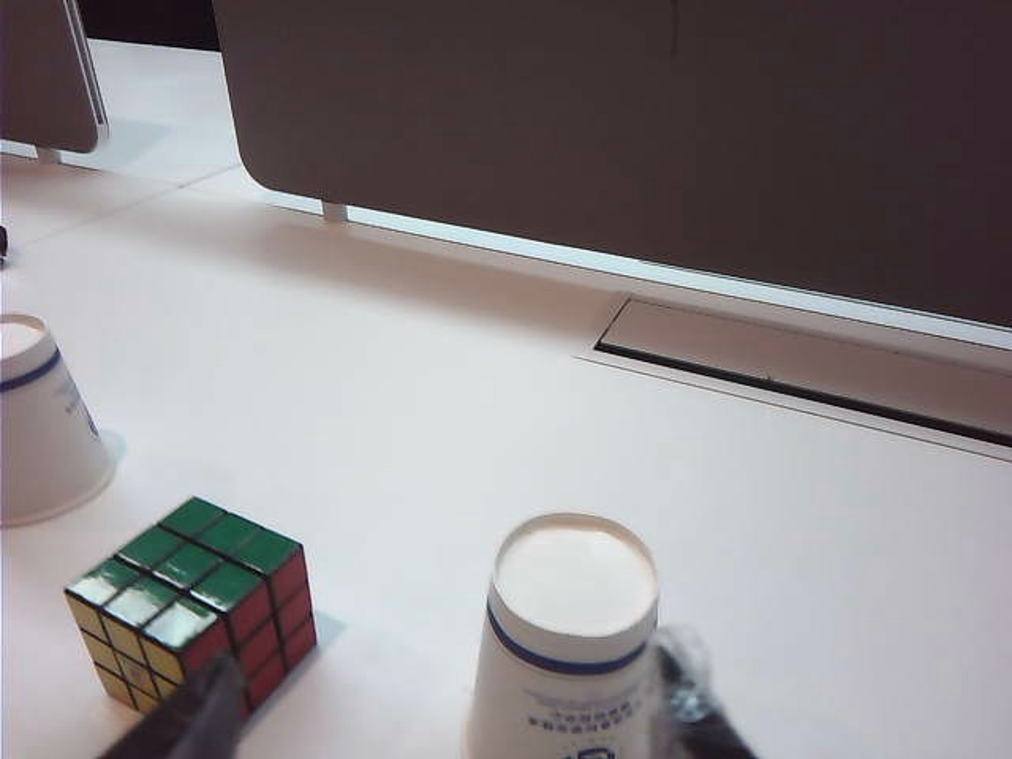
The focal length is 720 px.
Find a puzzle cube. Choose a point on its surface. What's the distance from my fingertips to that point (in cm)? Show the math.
Where the fingertips would meet: pixel (448, 657), depth ≈ 9.6 cm
Puzzle cube: pixel (209, 584), depth ≈ 25.2 cm
Ahead = object depth - fingertip depth = 25.2 - 9.6 = 15.6 cm
Right of the fingertips ≈ -9.8 cm
Down from the fingertips ≈ 3.5 cm
Distance = sqrt(ahead^2 + right^2 + down^2) = sqrt(15.6^2 + (-9.8)^2 + 3.5^2) = 18.8 cm
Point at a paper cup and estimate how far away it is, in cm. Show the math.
Pixel: (563, 683)
Edges: (483, 634), (647, 642)
Apparent span = sqrt((647 - 483)^2 + (642 - 634)^2) = 164 px
Actual span ≈ 5.1 cm
Distance = focal length * actual span / apparent span = 720 * 5.1 / 164 = 22.4 cm
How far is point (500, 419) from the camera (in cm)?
44.0
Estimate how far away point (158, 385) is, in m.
0.460
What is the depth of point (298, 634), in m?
0.285
